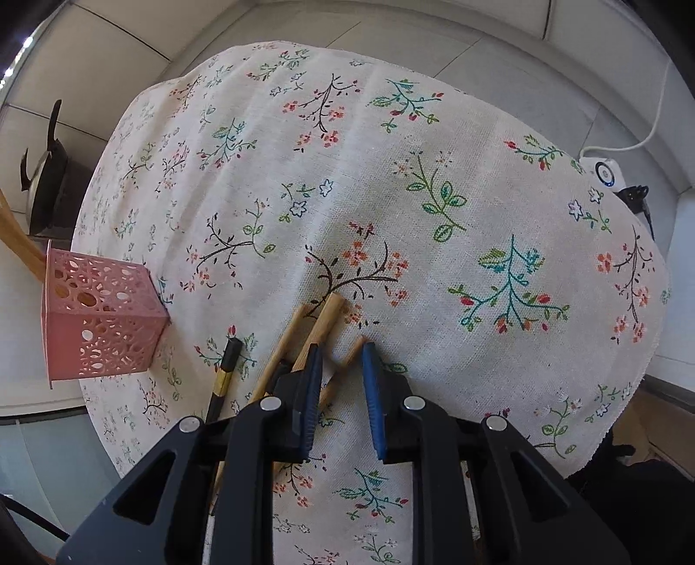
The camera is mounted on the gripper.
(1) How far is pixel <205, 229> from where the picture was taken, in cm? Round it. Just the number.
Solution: 16
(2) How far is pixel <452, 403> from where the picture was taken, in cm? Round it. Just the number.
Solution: 11
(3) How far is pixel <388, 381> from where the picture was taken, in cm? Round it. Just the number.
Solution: 9
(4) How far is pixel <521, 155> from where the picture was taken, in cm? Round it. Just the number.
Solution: 10
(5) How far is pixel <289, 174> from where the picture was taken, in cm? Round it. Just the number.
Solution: 14
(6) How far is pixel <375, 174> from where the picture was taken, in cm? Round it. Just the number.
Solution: 12
